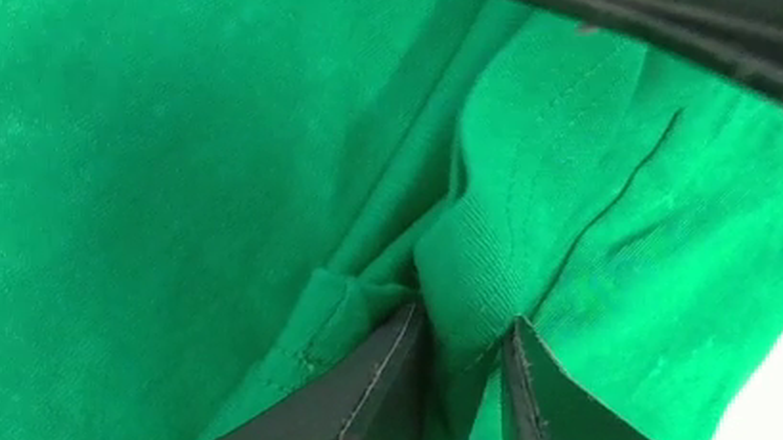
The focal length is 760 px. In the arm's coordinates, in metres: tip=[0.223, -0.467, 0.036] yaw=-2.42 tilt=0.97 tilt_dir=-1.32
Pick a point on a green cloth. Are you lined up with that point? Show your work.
Green cloth: at (207, 111)
Spot straight below the gripper: (461, 330)
Gap right in the image ≈ -0.045 m
Gap up in the image ≈ 0.041 m
Image right, in the arm's axes = (cos(yaw), sin(yaw)) = (cos(-2.42), sin(-2.42)) = (-0.751, -0.661)
Image up, in the arm's axes = (-sin(yaw), cos(yaw)) = (0.661, -0.751)
Move = gap right × image right + gap up × image up = -0.045 × (-0.751, -0.661) + 0.041 × (0.661, -0.751) = (0.061, -0.001) m
New position = tip + move = (0.223, -0.467) + (0.061, -0.001) = (0.284, -0.468) m
Distance to move = √(0.061² + (-0.001)²) = 0.061 m
Lined up (within 0.02 m)? 0.061 ≥ 0.02, so no
